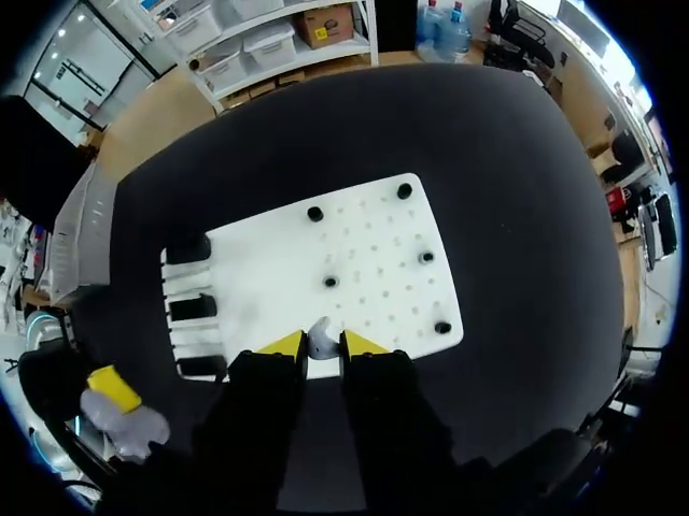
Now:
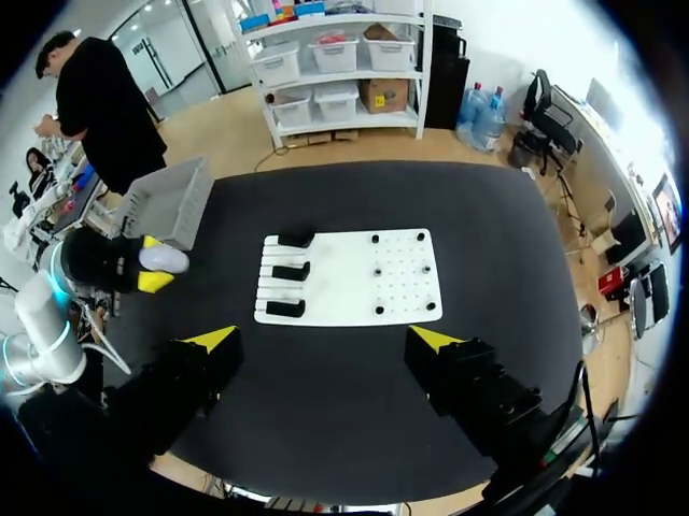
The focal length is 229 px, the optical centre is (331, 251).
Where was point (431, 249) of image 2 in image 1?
[428, 212]
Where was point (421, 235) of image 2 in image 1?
[405, 188]
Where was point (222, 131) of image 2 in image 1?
[161, 116]
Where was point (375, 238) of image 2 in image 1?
[313, 211]
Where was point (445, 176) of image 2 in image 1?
[422, 83]
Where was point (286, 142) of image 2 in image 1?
[227, 104]
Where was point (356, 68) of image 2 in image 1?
[284, 4]
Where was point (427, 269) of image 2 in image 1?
[429, 256]
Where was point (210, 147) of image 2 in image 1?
[153, 137]
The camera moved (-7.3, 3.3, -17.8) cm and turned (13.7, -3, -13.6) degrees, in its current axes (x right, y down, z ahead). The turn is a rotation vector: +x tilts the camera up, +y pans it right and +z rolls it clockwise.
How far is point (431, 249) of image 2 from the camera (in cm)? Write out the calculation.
In image 1: (428, 212)
Lens distortion: too large to triangulate
Depth by eye ≈ 35.8 cm
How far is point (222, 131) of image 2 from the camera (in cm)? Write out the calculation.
In image 1: (161, 116)
Lens distortion: too large to triangulate
Depth by eye ≈ 200.7 cm
